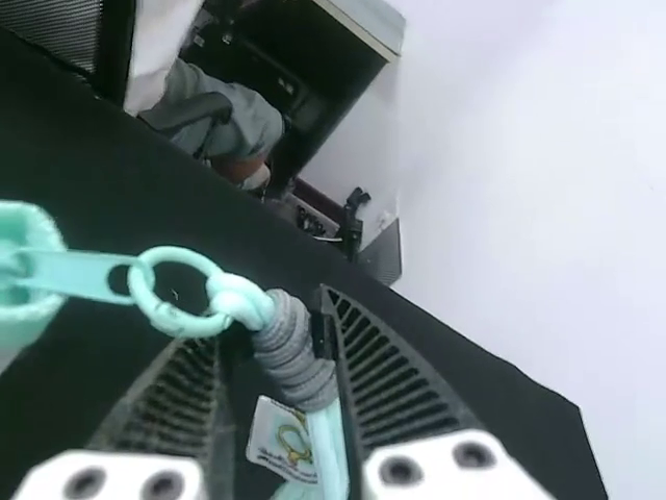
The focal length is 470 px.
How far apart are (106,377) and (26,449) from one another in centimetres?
5.5

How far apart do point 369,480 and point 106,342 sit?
0.261m

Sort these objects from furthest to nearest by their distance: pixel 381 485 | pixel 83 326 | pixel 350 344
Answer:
pixel 83 326, pixel 350 344, pixel 381 485

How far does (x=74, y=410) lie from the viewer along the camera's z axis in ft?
0.833

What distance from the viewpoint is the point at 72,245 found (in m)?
0.327

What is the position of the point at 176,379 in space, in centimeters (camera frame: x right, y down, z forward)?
(-3.3, 2.6, 9.4)

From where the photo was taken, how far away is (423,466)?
0.078 m

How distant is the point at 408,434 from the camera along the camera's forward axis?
3.42 inches

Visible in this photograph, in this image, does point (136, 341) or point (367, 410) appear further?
point (136, 341)

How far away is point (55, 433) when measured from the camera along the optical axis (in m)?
0.242

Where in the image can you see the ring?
(171, 293)

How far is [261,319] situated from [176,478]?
44 millimetres

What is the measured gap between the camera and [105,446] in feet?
0.261

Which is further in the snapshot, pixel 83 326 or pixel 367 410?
pixel 83 326

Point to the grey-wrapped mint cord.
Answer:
(286,349)

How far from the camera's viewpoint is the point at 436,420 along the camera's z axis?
3.44 inches

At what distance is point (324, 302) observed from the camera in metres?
0.123

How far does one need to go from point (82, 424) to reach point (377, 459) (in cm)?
23.6

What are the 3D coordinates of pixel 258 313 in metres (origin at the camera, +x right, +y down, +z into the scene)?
(-0.020, 0.015, 0.114)
